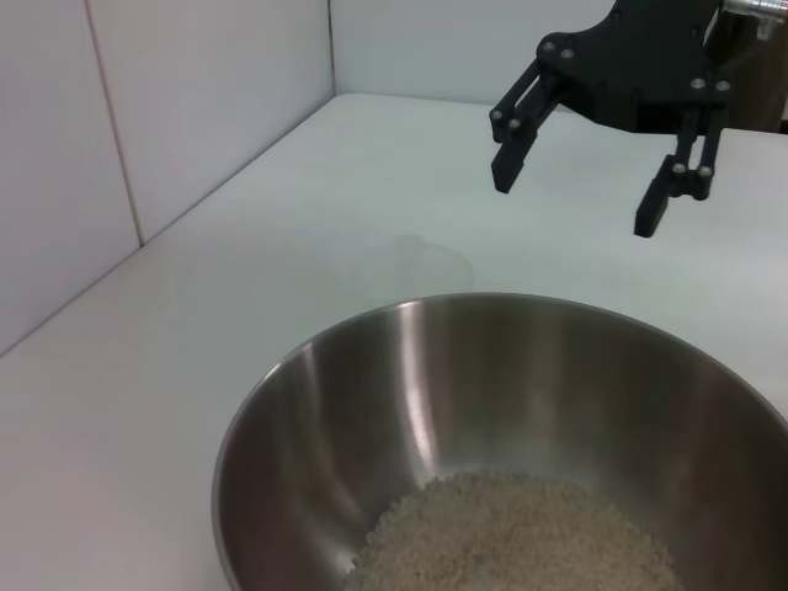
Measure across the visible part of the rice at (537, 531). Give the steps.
Physical size ≈ 12.8 cm
Edge pixels: (373, 531), (645, 531)
Size in the image = 645 - 373 = 272 px
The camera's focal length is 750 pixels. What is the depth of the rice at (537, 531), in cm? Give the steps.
Depth = focal length * physical size / size in the image = 750 * 12.8 / 272 = 35.3 cm
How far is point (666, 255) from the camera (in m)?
0.583
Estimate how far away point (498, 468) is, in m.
0.388
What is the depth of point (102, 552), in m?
0.364
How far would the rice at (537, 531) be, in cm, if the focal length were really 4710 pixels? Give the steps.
Depth = focal length * physical size / size in the image = 4710 * 12.8 / 272 = 221.6 cm
